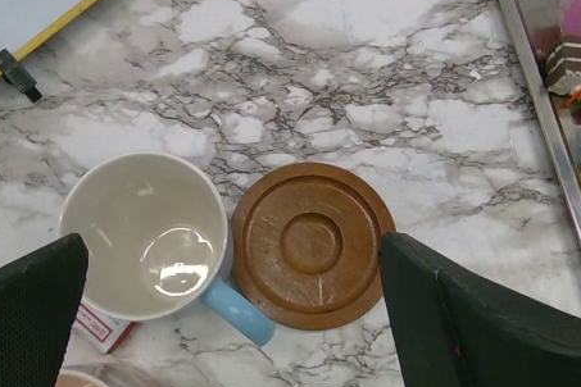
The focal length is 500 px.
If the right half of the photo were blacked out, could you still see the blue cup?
Yes.
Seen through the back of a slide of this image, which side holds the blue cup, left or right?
Right.
